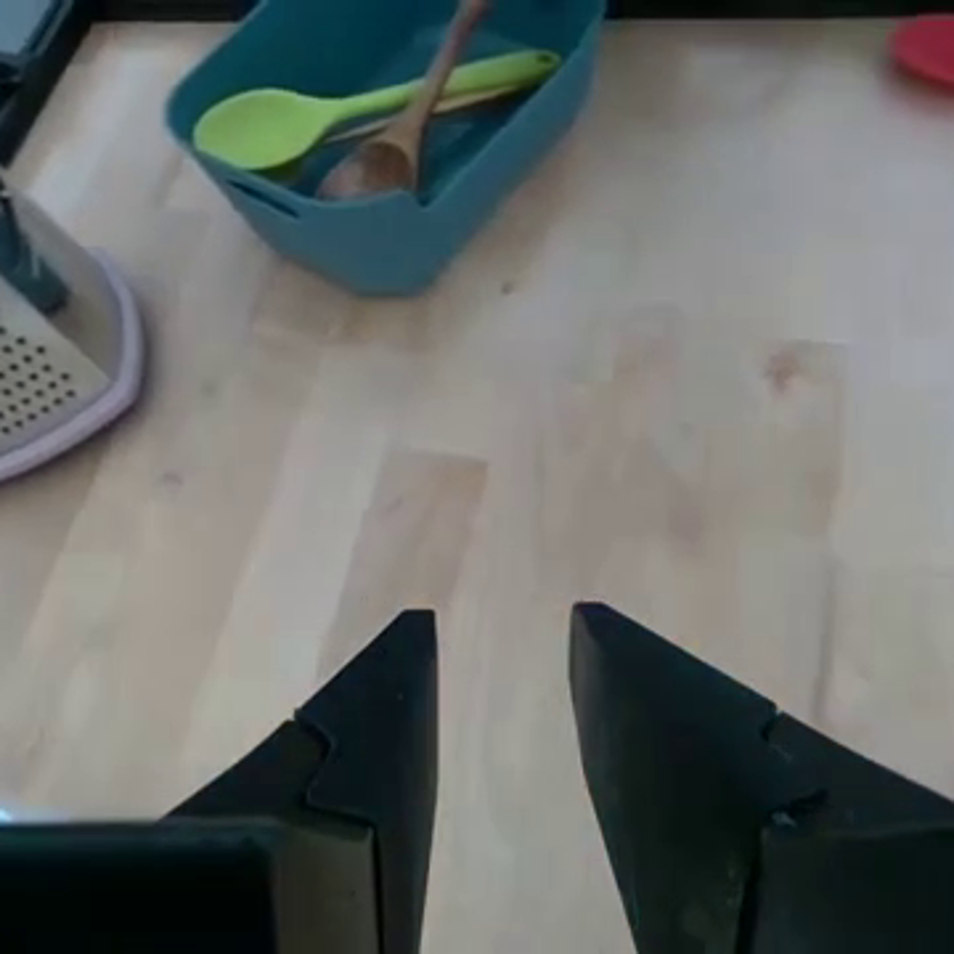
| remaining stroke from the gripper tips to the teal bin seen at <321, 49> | 42.0 centimeters. |
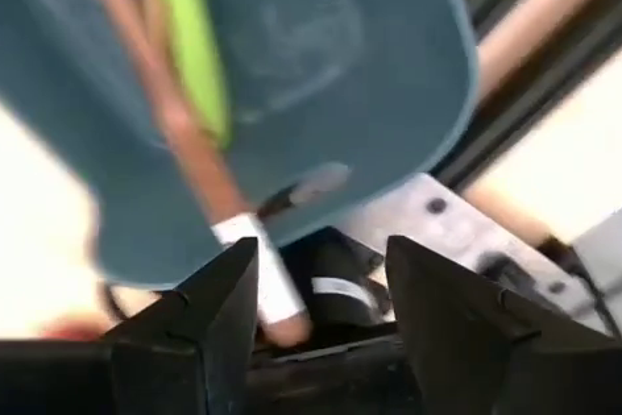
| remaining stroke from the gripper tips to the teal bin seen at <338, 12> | 10.3 centimeters. |
